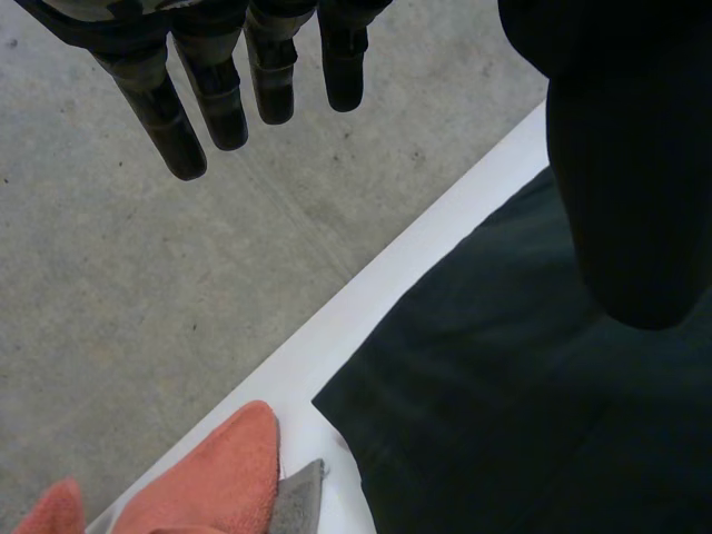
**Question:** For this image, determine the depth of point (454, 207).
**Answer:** 60.2 cm

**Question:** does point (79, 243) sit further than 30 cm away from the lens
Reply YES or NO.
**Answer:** YES

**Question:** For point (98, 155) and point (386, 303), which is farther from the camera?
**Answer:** point (98, 155)

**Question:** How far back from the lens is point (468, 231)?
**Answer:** 48.2 cm

